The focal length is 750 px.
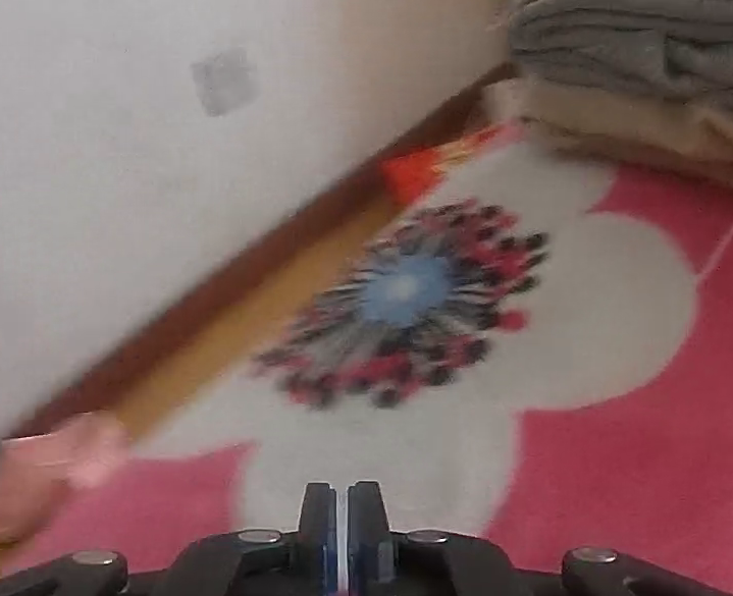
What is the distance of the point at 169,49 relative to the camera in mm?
944

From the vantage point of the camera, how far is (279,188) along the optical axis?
1148mm

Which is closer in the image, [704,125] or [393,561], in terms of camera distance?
[393,561]

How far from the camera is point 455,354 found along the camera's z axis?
27.2 cm

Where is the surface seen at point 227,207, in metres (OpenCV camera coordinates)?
(-0.201, -0.133, 1.094)

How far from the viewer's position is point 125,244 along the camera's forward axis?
3.267 feet

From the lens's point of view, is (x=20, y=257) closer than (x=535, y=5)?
No

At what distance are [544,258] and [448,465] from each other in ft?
0.339

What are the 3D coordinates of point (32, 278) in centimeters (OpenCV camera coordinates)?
(-42.7, -2.7, 91.0)

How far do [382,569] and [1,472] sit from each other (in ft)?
3.094

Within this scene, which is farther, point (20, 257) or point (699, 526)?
point (20, 257)

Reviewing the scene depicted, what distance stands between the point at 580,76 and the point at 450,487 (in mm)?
207

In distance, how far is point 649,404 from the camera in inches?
9.08

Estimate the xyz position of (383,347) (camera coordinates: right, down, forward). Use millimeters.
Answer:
(7, 19, 288)

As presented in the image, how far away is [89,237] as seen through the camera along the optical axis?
0.955 meters

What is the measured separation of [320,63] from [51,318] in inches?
21.49

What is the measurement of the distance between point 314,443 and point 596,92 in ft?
0.667

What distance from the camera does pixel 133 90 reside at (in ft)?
3.038

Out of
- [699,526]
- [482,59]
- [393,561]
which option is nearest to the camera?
[393,561]

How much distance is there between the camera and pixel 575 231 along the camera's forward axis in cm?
30.5

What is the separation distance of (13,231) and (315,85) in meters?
0.504

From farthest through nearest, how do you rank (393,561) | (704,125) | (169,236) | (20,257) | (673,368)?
(169,236), (20,257), (704,125), (673,368), (393,561)

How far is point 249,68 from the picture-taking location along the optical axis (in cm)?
104.3
